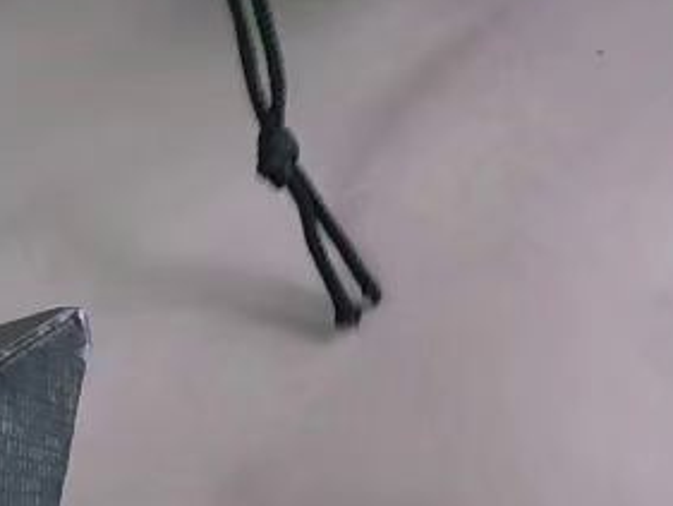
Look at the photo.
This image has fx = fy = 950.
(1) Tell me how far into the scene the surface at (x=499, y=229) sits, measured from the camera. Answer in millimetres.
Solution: ~151 mm
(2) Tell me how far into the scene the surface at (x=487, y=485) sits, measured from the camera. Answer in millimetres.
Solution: ~122 mm
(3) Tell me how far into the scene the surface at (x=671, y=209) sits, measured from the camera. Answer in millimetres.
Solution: ~151 mm
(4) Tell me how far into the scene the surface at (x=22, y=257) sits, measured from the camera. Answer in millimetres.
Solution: ~147 mm
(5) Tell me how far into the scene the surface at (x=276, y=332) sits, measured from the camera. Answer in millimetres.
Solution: ~138 mm
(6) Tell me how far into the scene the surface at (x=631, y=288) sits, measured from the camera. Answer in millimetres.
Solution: ~141 mm
